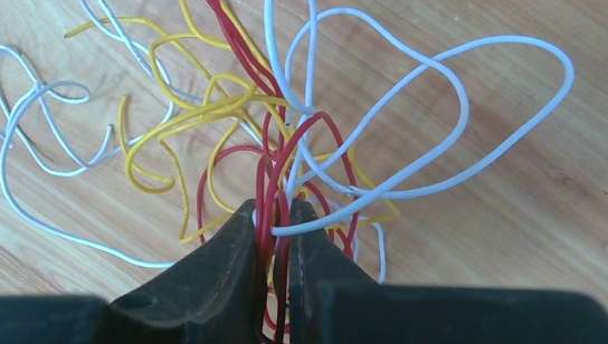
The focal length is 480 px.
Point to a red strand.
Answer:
[272, 164]

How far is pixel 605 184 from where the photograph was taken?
17.0 centimetres

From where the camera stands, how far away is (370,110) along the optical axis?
181 millimetres

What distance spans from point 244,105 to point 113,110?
6.3cm

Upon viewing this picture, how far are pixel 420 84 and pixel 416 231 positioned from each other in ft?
0.189

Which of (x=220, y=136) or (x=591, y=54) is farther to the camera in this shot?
(x=220, y=136)

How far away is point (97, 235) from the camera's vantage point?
22.9 centimetres

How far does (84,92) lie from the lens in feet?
0.681

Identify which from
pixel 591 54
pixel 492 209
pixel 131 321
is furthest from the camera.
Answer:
pixel 492 209

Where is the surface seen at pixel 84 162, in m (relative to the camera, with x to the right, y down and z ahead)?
(-0.102, -0.004, 0.218)

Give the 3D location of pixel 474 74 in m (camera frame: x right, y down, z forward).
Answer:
(0.060, -0.034, 0.169)

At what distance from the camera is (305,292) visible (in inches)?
3.08

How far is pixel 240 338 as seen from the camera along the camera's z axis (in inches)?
3.82

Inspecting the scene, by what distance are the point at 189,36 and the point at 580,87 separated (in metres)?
0.144

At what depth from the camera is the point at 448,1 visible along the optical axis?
0.164 meters

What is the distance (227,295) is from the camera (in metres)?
0.080

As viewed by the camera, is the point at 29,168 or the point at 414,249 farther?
the point at 29,168

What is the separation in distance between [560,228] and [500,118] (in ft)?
0.153
